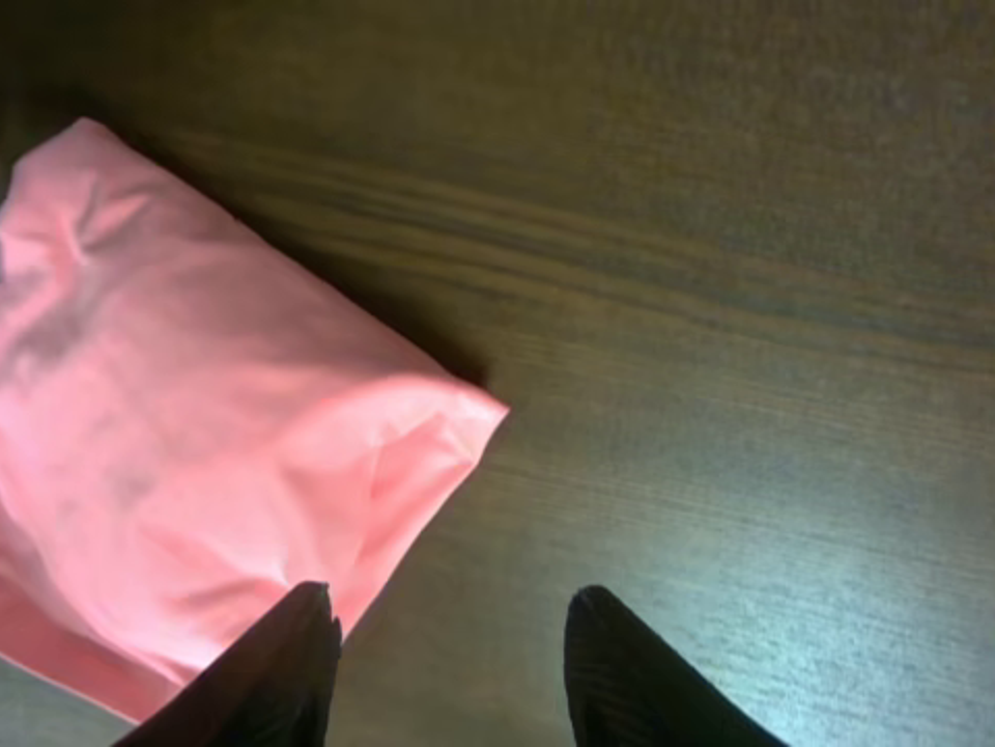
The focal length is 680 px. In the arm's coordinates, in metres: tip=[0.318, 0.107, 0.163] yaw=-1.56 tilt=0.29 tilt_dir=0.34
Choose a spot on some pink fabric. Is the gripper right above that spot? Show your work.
Pink fabric: pixel (193, 445)
Going straight down, the gripper lands at: (488, 408)
Offset right in the image: about -0.097 m
Offset up in the image: about -0.010 m
Image right, in the arm's axes = (cos(yaw), sin(yaw)) = (cos(-1.56), sin(-1.56)) = (0.011, -1.000)
Image up, in the arm's axes = (-sin(yaw), cos(yaw)) = (1.000, 0.011)
Move = offset right * image right + offset up * image up = -0.097 * (0.011, -1.000) + (-0.010) * (1.000, 0.011) = (-0.011, 0.097) m
Target = tip + move = (0.318, 0.107) + (-0.011, 0.097) = (0.307, 0.204) m
Length of the move = sqrt((-0.011)^2 + 0.097^2) = 0.098 m
Lined up (within 0.02 m)? 0.098 >= 0.02, so no
